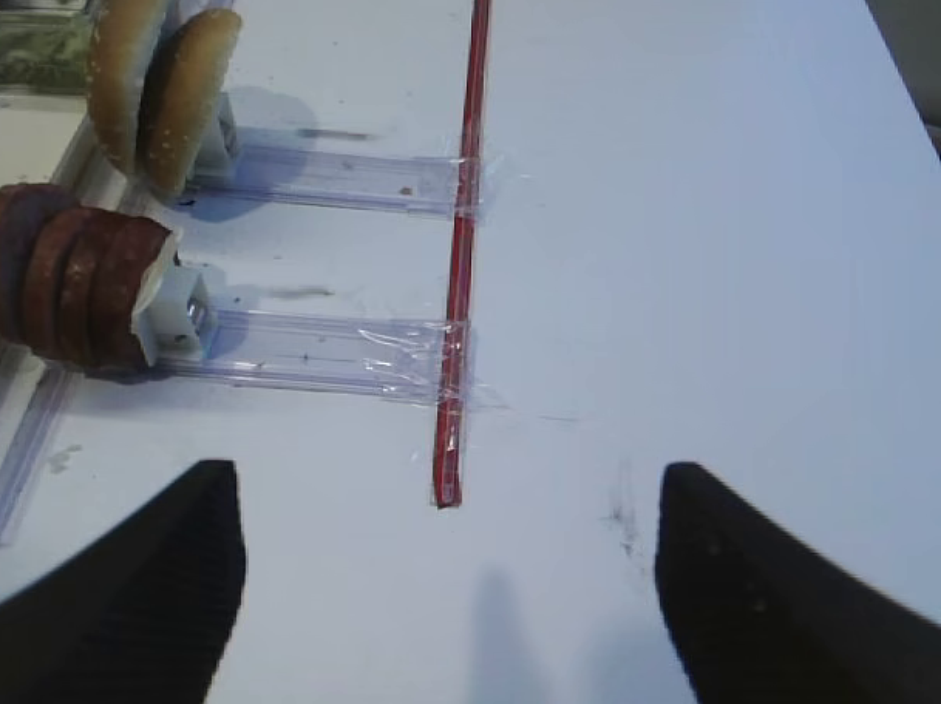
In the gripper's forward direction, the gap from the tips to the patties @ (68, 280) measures 0.17 m.
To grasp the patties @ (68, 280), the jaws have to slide left.
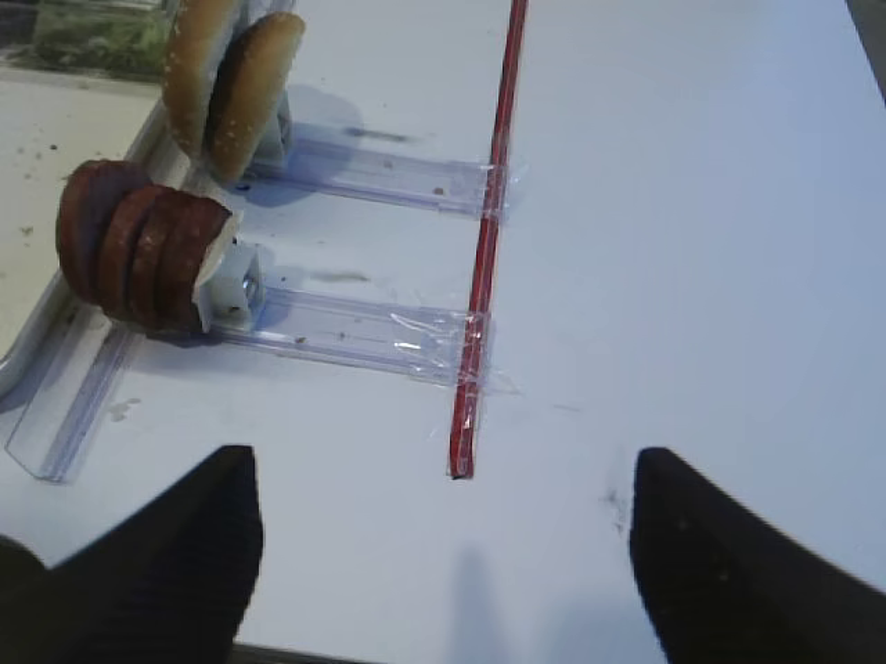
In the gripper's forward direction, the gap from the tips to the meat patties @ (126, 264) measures 0.17 m.
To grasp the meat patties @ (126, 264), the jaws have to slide left.
